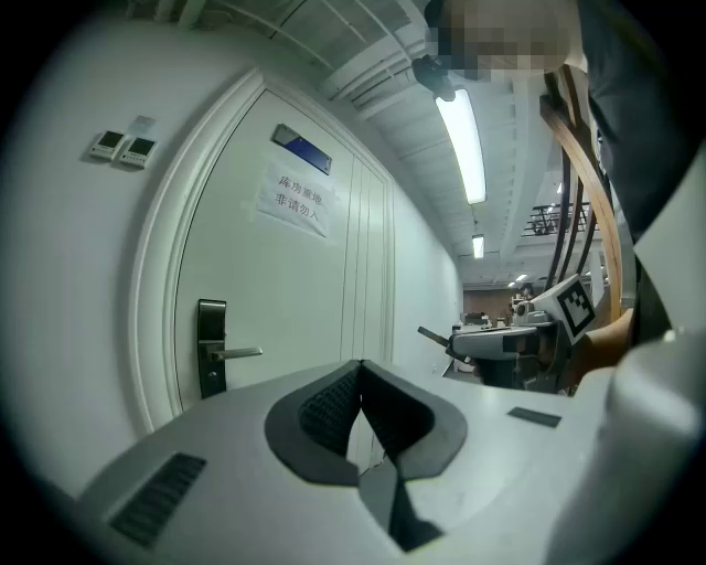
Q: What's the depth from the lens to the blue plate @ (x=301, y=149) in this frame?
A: roughly 58.3 cm
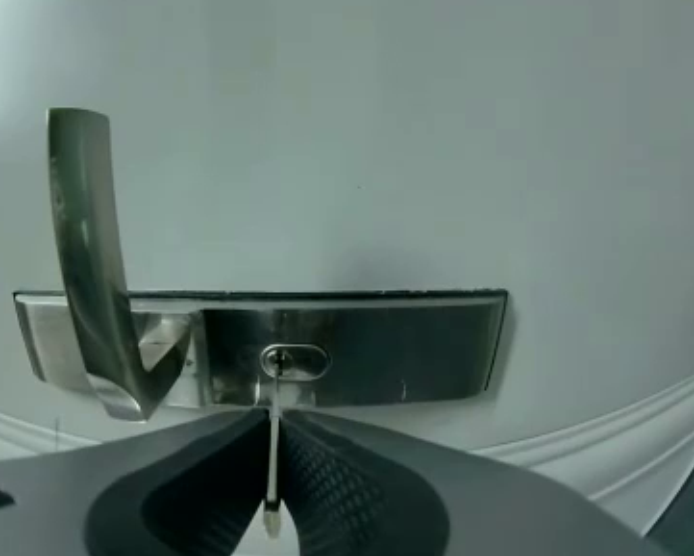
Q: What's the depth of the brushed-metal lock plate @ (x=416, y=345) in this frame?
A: roughly 16.7 cm
